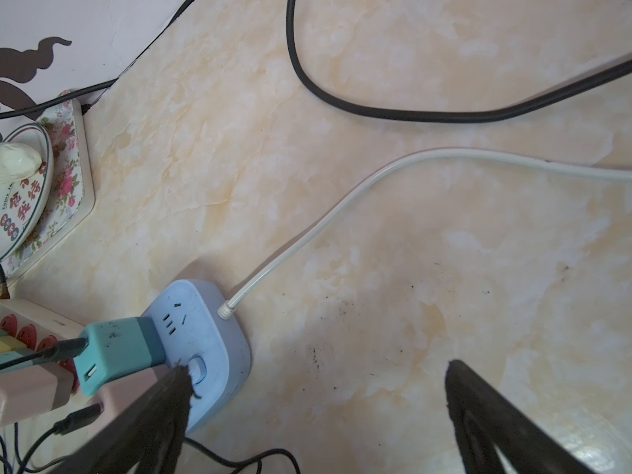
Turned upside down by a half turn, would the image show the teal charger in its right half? yes
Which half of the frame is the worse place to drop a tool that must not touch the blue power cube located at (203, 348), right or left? left
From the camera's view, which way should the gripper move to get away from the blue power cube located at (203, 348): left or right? right
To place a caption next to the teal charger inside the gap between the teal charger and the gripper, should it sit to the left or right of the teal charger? right
